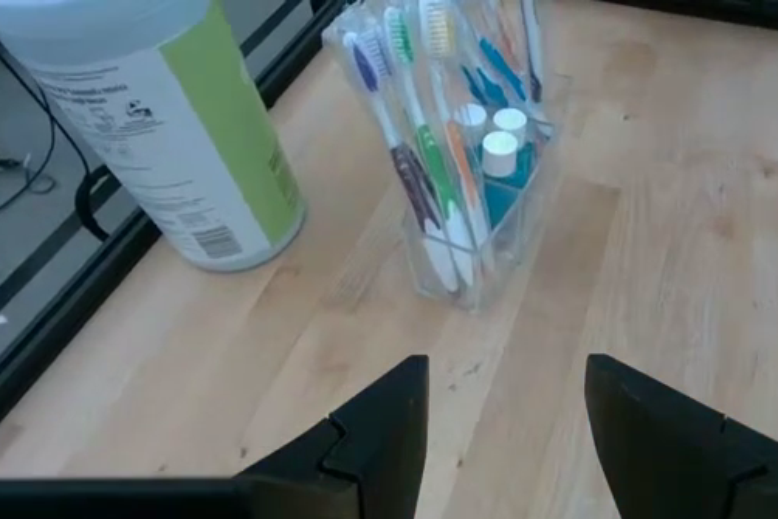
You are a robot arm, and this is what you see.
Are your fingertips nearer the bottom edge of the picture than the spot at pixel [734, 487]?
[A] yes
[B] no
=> [B]
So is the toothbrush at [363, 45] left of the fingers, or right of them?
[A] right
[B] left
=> [B]
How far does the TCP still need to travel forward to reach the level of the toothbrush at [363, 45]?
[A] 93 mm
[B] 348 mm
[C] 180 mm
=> [C]
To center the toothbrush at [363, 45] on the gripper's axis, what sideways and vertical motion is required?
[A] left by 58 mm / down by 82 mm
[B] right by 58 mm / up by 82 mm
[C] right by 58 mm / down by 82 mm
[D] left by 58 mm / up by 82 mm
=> [D]
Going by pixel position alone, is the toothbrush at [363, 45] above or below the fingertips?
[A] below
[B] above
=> [B]
